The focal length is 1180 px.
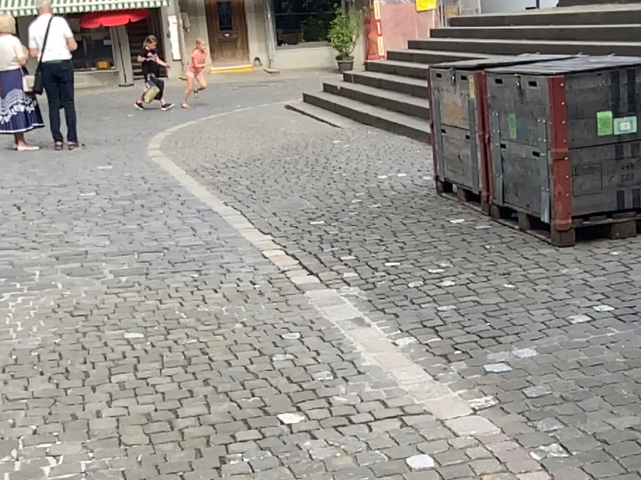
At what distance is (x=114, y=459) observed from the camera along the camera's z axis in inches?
149

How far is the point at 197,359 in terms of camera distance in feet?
15.9

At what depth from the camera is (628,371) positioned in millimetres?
4263

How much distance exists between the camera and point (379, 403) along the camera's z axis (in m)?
4.16

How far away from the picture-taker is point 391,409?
410cm

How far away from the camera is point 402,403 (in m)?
4.15
